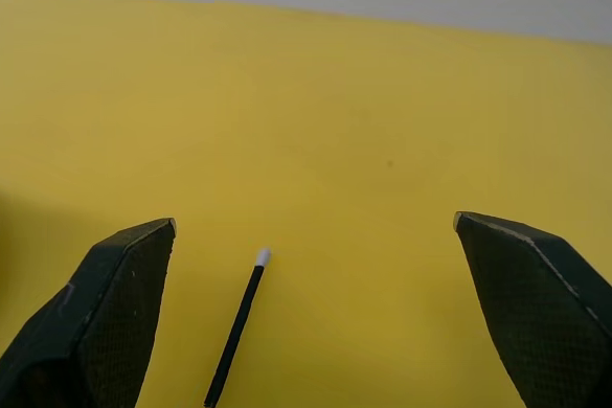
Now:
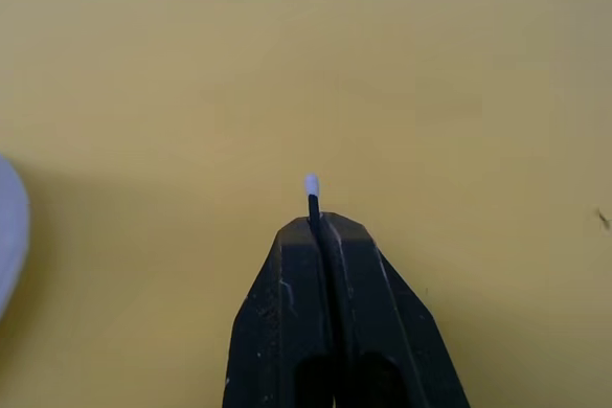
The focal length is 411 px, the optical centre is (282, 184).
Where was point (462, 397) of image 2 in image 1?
on the gripper
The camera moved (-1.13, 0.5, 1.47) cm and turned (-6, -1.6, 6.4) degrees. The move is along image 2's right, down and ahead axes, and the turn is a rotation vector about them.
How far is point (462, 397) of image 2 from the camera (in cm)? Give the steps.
Match in image 1: it moves with the camera, so can't triangulate
Depth by eye: about 5.7 cm
